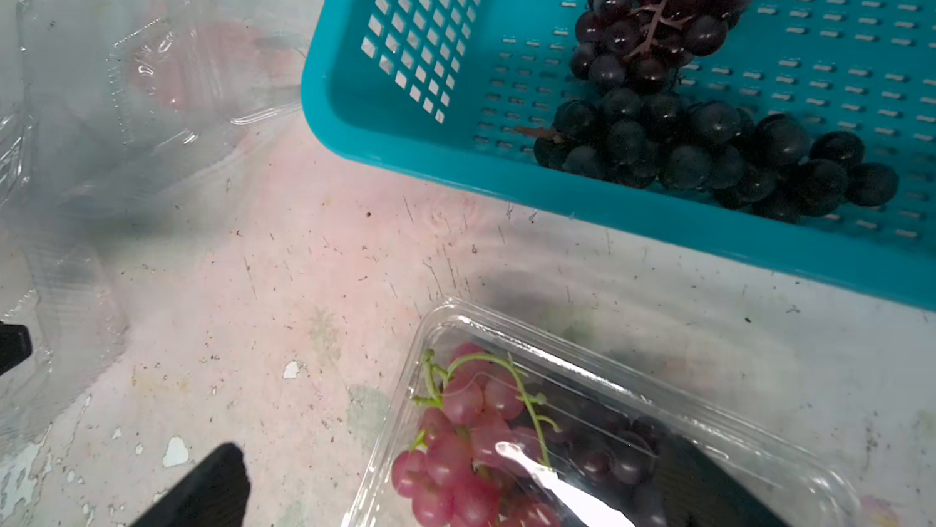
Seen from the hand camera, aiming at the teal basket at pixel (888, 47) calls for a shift up.
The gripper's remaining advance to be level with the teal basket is six inches.
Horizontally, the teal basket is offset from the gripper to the right.
